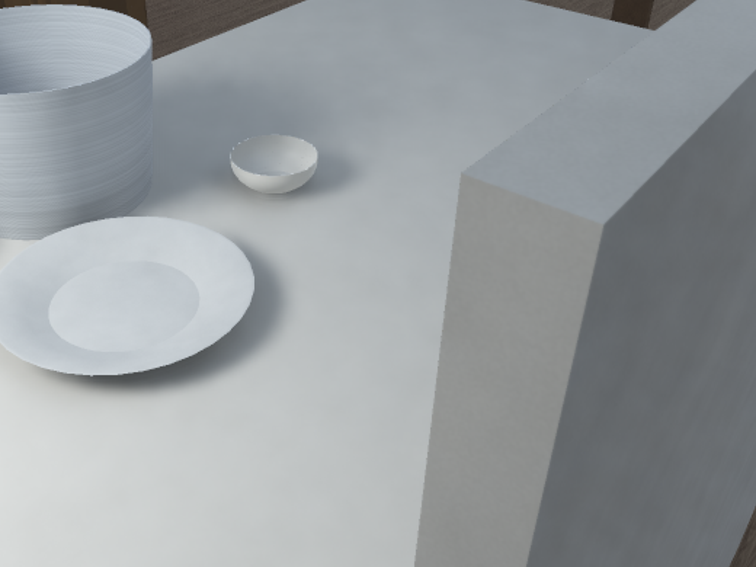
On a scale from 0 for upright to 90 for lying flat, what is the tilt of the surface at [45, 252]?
66°
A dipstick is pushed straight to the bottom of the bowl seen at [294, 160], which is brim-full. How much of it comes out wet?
31 mm
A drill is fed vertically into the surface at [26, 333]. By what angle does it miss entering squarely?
23°
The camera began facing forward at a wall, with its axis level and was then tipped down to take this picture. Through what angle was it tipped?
36°
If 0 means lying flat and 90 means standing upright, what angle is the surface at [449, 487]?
90°
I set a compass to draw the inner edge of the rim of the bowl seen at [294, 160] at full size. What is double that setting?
87 mm
